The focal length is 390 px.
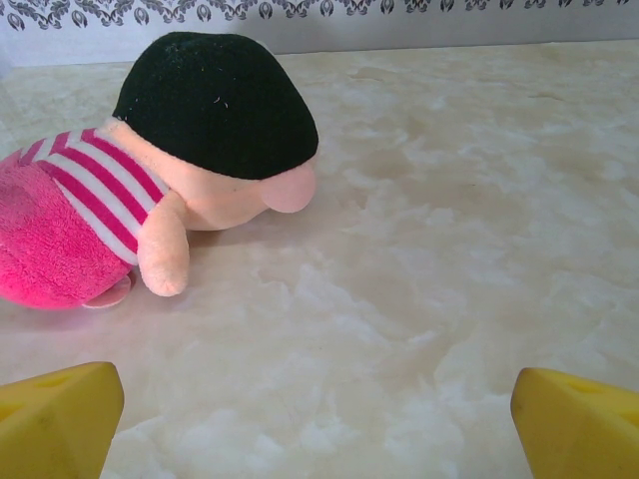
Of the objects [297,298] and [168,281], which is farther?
[297,298]

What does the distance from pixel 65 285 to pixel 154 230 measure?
0.045 m

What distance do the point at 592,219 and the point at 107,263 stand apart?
0.270m

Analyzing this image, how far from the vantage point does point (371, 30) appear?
402 mm

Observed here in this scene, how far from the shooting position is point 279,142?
0.634 ft

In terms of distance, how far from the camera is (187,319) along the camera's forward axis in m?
0.194

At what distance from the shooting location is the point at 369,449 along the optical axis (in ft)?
0.500

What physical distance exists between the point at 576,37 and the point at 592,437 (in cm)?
49.3

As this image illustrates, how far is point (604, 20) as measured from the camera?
16.02 inches

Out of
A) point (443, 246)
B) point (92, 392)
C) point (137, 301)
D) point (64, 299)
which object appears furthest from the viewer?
point (443, 246)

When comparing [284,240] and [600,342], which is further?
[284,240]

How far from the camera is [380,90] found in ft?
1.155

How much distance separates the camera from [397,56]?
40.0 cm

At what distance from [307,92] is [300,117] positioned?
0.530ft

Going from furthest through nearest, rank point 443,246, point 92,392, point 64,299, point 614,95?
point 614,95 → point 443,246 → point 64,299 → point 92,392

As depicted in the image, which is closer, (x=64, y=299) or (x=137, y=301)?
(x=64, y=299)

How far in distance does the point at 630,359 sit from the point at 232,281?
0.629 ft

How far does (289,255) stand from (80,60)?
1.162 feet

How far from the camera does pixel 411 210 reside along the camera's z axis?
24.4 cm

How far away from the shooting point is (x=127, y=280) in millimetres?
204

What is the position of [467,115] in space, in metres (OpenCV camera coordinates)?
(0.127, -0.104, 0.320)

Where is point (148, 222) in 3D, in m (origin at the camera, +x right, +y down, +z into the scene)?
(-0.076, -0.010, 0.180)

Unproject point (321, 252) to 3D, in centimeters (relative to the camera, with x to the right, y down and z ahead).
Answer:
(0.5, 0.6, 22.2)
